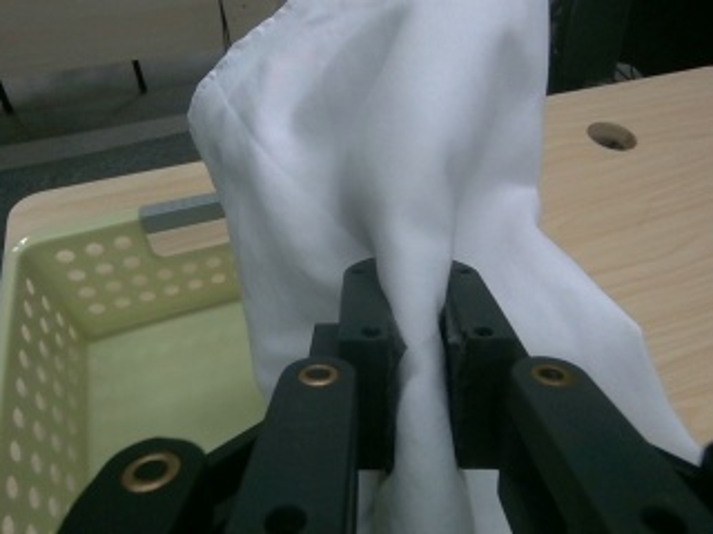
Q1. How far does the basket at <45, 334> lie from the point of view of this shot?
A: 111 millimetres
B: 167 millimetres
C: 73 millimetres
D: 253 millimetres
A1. D

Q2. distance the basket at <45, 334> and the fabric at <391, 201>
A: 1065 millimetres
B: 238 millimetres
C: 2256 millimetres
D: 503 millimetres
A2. B

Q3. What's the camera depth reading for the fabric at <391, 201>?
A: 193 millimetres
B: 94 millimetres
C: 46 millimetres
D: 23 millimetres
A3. B

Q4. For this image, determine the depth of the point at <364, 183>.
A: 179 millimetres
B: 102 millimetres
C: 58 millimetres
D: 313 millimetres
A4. B

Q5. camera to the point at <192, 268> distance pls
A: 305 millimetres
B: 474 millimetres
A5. A

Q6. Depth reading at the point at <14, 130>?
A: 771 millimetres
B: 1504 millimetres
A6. B

